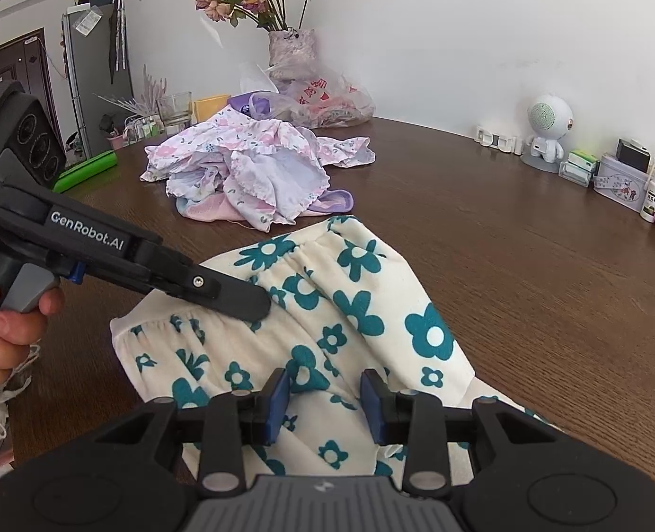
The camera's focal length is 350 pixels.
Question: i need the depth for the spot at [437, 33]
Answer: Approximately 60.1 cm.

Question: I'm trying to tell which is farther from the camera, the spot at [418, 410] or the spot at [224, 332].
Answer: The spot at [224, 332].

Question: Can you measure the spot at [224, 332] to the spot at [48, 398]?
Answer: Approximately 14.5 cm.

